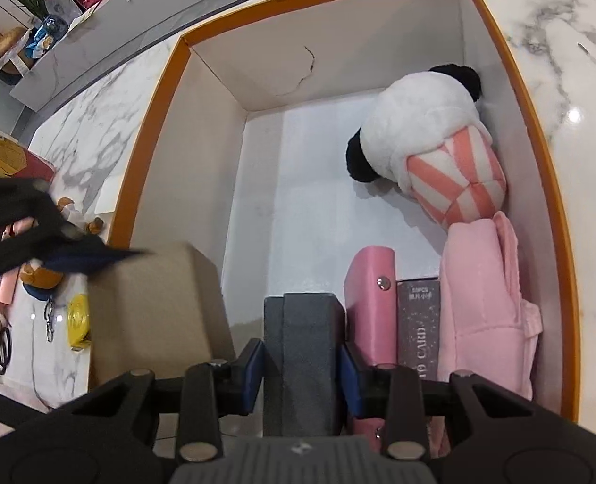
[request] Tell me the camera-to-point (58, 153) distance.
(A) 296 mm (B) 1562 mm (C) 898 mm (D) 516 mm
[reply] (D)
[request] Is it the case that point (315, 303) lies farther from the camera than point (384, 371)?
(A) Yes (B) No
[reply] (A)
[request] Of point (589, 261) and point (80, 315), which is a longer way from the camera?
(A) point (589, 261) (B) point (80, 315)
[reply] (B)
